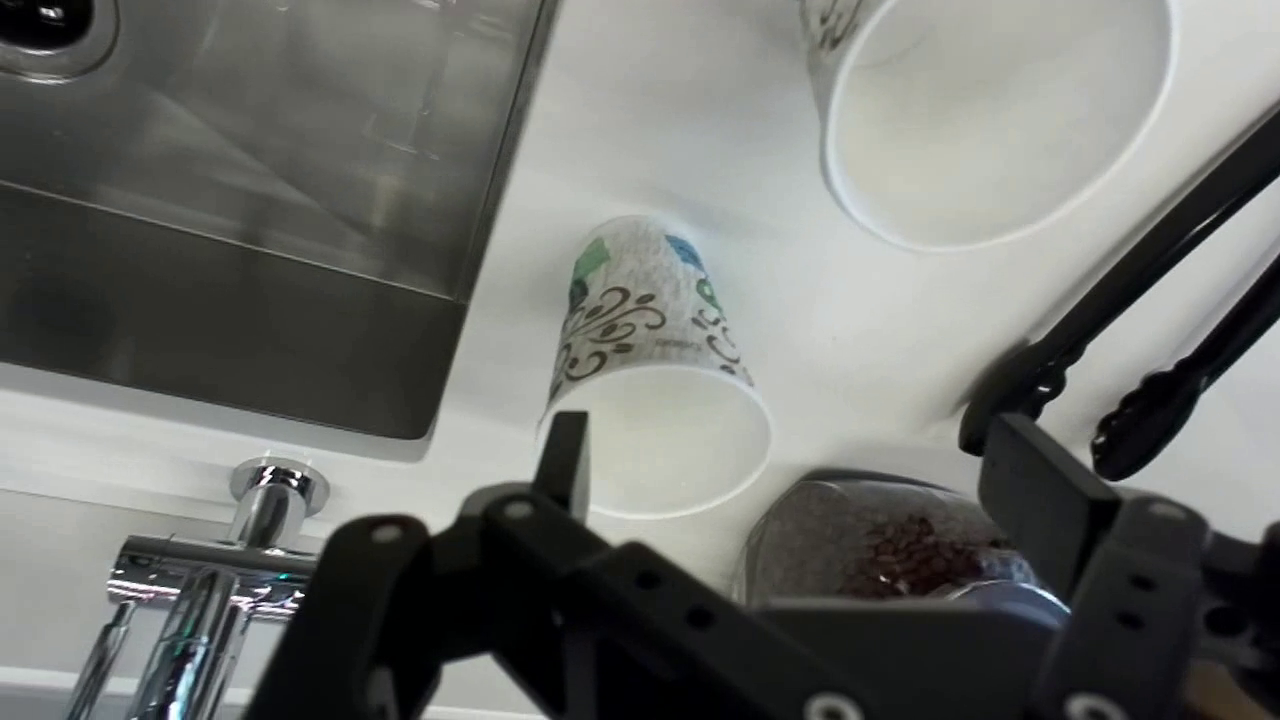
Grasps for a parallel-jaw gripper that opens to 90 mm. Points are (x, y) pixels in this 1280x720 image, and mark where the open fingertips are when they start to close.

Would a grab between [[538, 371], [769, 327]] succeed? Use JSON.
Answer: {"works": true}

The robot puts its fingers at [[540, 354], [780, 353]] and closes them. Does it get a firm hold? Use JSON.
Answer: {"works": true}

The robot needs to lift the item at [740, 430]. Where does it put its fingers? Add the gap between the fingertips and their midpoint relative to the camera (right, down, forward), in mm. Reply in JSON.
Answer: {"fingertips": [[586, 438], [744, 312]], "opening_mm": 90, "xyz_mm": [6, 7, 290]}

